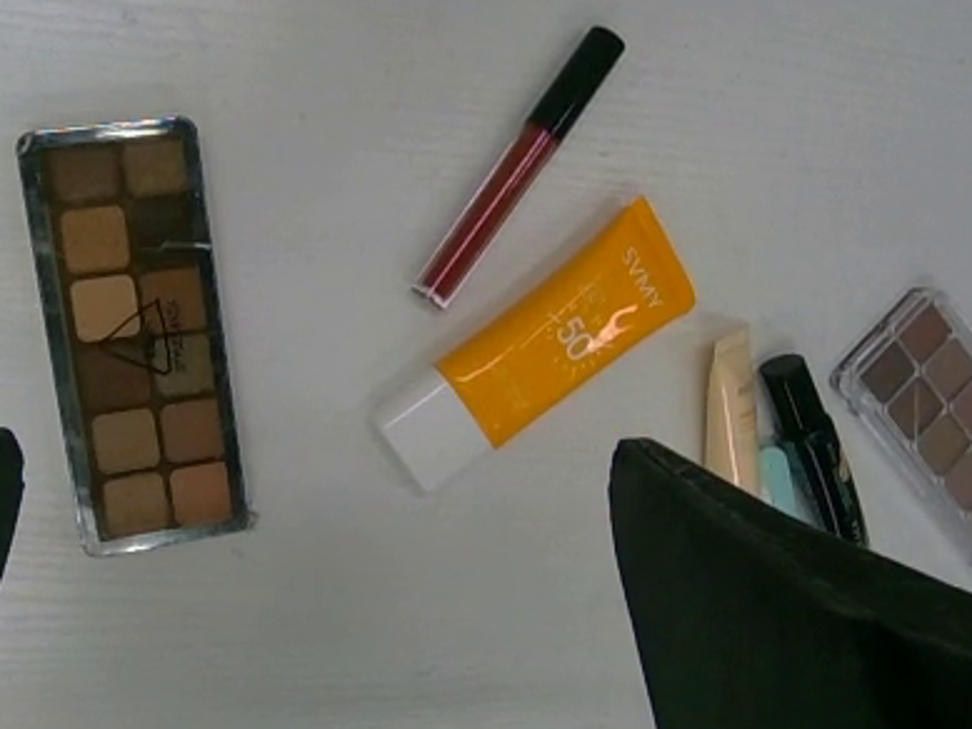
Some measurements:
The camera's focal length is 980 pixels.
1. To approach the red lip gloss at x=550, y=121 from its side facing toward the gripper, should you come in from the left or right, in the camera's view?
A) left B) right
A)
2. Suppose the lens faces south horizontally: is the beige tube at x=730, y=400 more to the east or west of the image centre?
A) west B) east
A)
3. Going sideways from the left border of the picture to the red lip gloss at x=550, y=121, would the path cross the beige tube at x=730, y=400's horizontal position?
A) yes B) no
B)
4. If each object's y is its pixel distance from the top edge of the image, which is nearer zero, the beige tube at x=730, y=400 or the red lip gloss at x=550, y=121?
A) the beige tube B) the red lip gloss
B)
